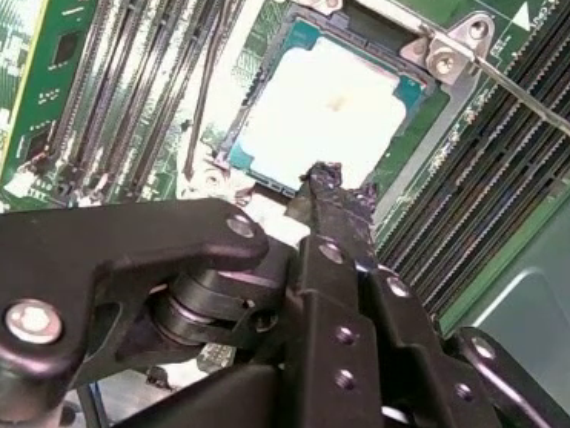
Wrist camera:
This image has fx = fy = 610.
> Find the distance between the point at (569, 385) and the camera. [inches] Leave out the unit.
7
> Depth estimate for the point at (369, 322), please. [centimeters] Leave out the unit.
10
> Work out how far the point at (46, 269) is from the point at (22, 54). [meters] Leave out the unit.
0.14
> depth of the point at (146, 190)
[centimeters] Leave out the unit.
22
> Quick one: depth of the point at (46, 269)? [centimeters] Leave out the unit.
8
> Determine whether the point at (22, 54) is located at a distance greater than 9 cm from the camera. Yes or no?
Yes
